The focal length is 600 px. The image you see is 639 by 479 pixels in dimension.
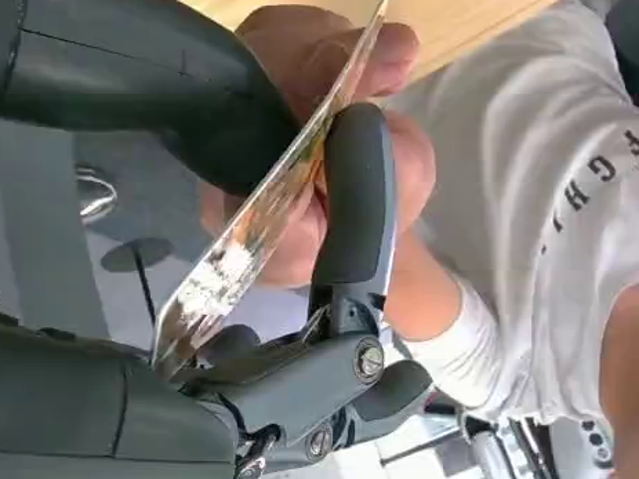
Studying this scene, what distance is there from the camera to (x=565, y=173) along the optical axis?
2.067ft

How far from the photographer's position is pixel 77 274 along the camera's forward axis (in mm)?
1252

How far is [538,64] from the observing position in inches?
26.79

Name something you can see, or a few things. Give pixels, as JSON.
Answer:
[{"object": "thin glossy card", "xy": [273, 191]}]

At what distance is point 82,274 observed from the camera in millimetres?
1262

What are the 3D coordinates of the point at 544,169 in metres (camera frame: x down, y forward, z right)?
(-0.075, 0.638, 0.237)

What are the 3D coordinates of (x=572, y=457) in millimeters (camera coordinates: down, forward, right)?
(567, 1573, 654)

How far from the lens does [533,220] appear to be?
633 mm

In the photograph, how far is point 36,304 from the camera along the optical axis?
44.57 inches

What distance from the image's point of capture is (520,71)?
0.675 meters

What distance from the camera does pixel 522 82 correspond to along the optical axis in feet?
2.200
